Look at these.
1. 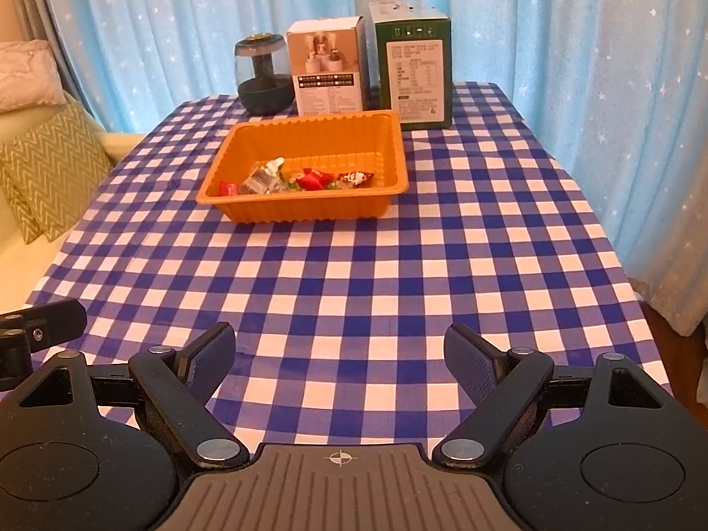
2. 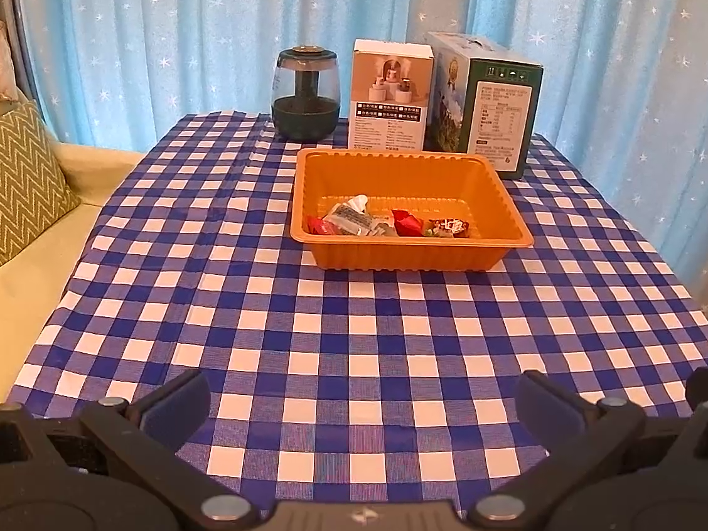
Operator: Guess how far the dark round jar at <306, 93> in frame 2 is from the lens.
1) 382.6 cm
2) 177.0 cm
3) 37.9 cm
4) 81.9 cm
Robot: 4
